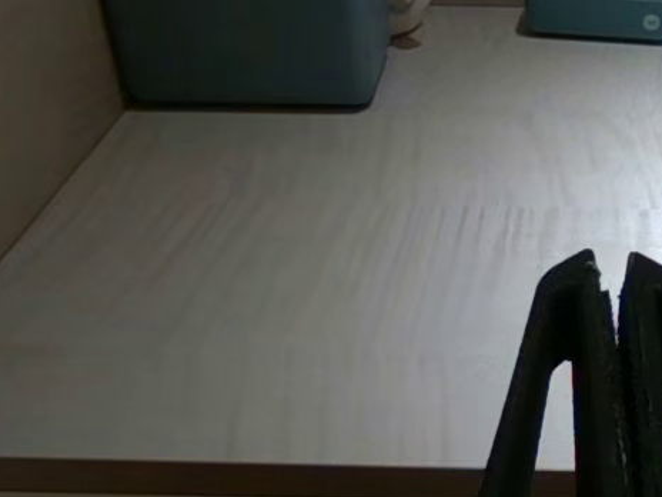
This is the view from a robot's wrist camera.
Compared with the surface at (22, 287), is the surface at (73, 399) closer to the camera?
Yes
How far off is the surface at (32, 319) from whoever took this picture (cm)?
48.8 centimeters
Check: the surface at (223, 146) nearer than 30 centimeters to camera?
No
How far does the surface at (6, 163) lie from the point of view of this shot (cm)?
53.9 centimeters
